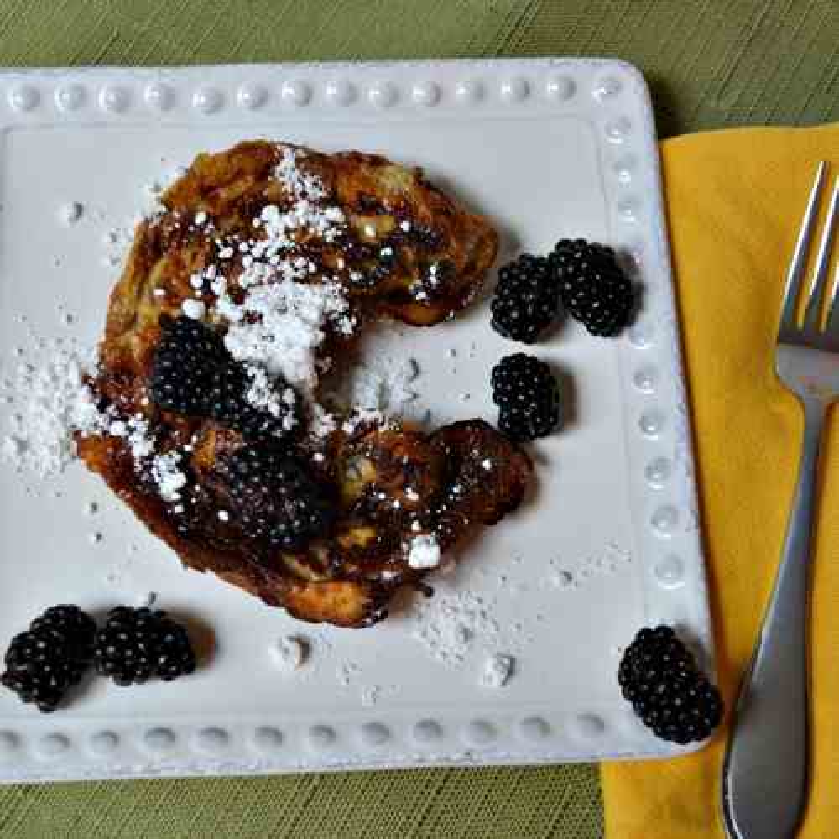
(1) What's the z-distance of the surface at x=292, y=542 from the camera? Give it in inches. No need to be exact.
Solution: 17
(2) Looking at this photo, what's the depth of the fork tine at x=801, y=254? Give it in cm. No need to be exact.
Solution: 48
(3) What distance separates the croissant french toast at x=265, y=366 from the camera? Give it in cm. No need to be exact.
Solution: 44
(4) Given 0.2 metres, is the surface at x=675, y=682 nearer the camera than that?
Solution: No
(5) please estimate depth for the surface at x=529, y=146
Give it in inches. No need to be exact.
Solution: 19
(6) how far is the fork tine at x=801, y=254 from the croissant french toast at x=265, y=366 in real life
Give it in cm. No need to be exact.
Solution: 16
